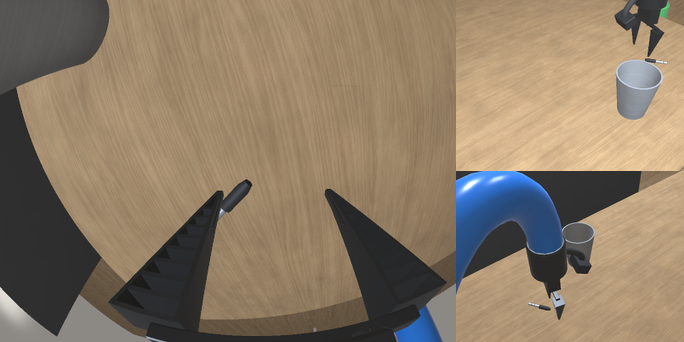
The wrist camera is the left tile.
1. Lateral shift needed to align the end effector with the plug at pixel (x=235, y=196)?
2.6 cm left.
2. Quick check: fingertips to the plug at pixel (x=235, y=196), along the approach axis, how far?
1.9 cm.
